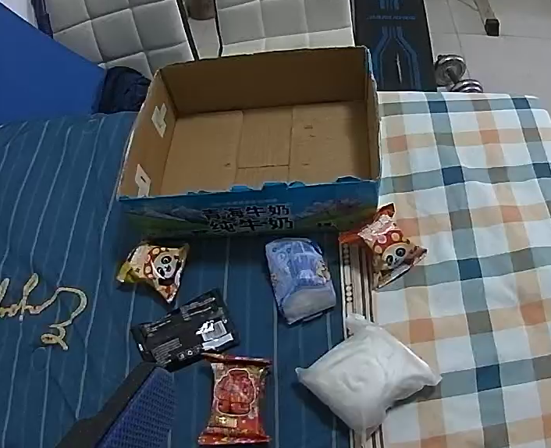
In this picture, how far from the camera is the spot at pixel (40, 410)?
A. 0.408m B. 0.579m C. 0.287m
B

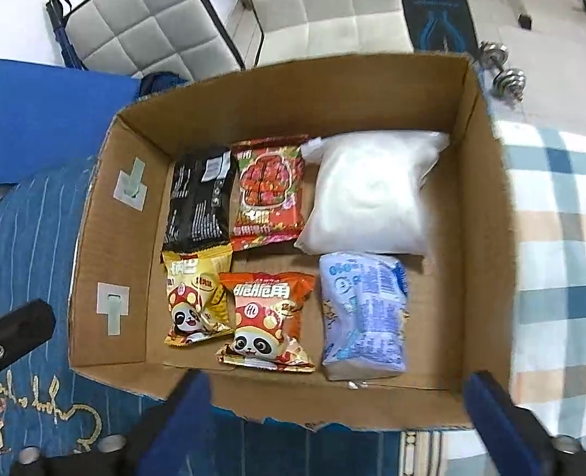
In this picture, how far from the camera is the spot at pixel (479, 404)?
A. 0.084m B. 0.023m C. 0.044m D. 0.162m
A

